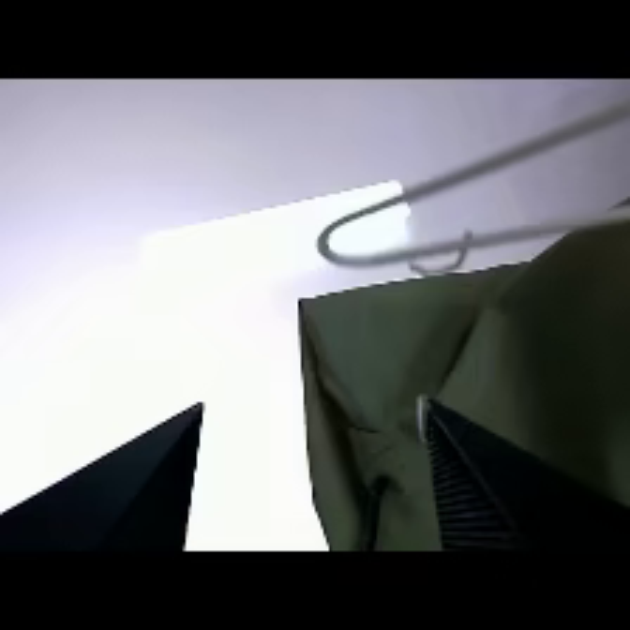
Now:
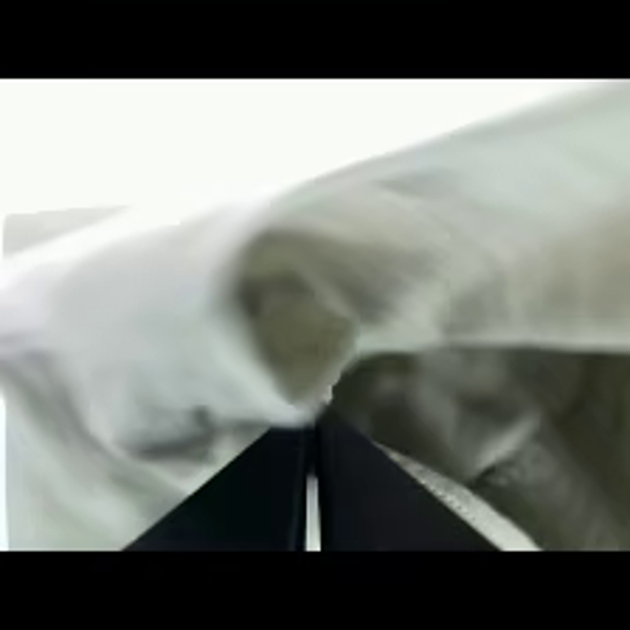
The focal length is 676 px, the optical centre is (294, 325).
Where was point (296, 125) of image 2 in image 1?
[409, 227]
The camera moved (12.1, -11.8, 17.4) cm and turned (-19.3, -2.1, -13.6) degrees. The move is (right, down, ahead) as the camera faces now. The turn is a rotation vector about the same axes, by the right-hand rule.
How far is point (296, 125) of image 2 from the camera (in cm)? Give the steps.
Match in image 1: (409, 227)
Lens distortion: small
Corrected for the turn = (409, 227) rotated by (19.3, 2.1, 13.6) degrees = (500, 11)
Shift in x = 500 − 296 = 204 px
Pixels from centre = 500 − 294 = 206 px
Depth = (focal length × move right − pixels from centre × move ahead) / shift = (676 × 12.1 − 206 × 17.4) / 204 = (8179.6 − 3584.4) / 204 = 4595.2 / 204 = 22.5 cm
